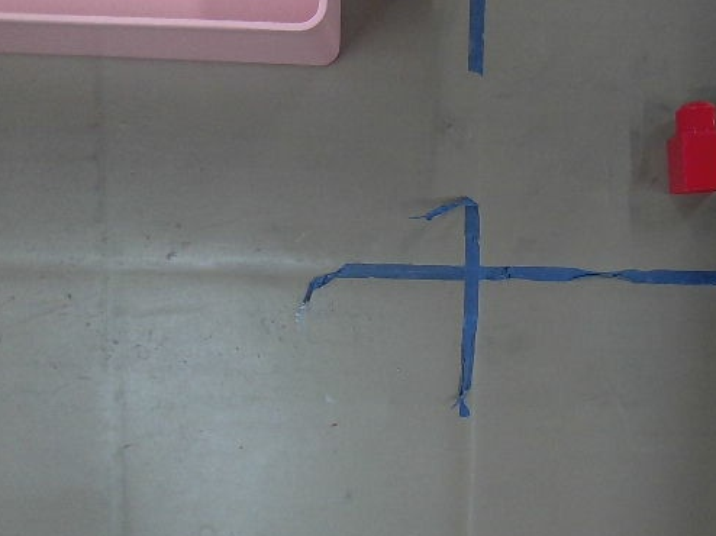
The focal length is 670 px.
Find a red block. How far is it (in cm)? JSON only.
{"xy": [697, 148], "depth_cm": 43.4}
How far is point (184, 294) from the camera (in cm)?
46.8
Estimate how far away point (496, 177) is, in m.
0.46
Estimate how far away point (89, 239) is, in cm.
46.3
